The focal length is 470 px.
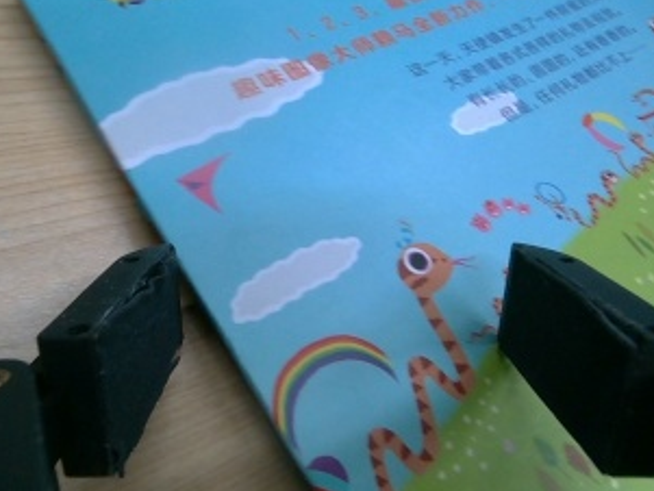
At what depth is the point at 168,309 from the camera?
0.269ft

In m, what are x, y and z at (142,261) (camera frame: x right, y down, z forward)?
(-0.032, 0.003, 0.080)

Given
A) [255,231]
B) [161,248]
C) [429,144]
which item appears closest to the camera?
[161,248]

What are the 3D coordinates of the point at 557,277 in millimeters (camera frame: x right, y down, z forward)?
(36, 5, 77)

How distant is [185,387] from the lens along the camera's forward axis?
3.81 inches

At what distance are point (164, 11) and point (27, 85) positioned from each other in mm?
42

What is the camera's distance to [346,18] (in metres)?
0.142

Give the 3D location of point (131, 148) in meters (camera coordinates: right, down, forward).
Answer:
(-0.046, -0.023, 0.107)

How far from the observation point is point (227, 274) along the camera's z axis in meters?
0.100

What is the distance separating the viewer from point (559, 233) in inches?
4.51

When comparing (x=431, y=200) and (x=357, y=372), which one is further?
(x=431, y=200)

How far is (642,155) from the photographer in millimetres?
141

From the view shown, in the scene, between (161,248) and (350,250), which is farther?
(350,250)

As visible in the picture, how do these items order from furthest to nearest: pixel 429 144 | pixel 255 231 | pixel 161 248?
pixel 429 144 > pixel 255 231 > pixel 161 248

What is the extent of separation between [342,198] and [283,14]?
0.063m

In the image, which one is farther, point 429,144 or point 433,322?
point 429,144

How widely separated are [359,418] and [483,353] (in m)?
0.028

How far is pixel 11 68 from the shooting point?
0.119 metres

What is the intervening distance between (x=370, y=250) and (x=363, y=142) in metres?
0.031

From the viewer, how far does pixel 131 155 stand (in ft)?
0.350

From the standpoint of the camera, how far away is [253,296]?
99 mm

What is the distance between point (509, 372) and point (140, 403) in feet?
0.223
